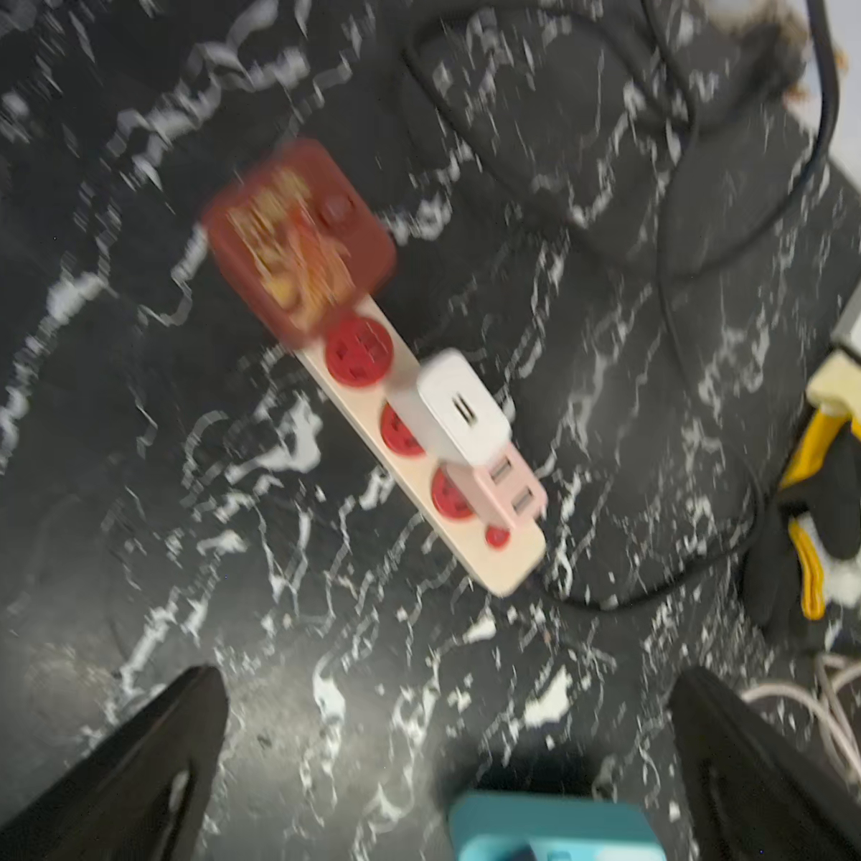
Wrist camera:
* **the beige power strip near 497,566 depth:** 28.0 centimetres
* **the beige power strip near 497,566 offset from gripper (L/R):** 2.7 centimetres right
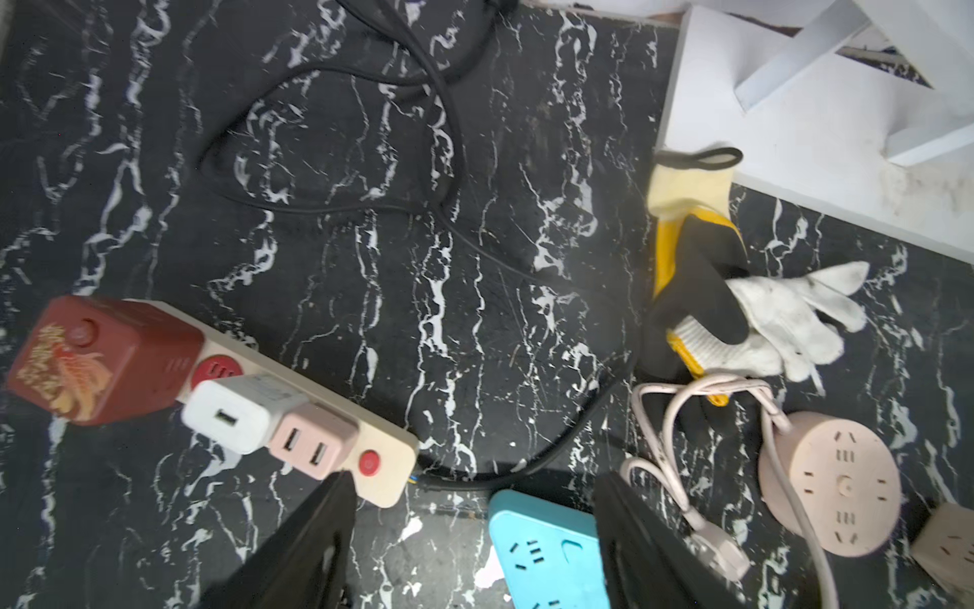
* **the white charger near 235,409 depth:** 19.3 centimetres
* **the cream power strip near 380,462 offset from gripper (L/R):** 7.0 centimetres left
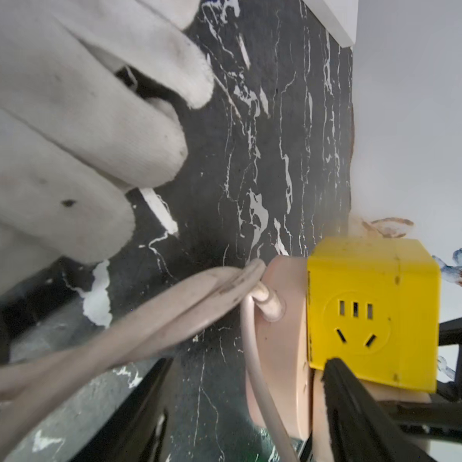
* **the yellow cube adapter near 374,280 depth:** 12.0 centimetres
* **the yellow cube adapter near 374,280 offset from gripper (L/R):** 5.7 centimetres right
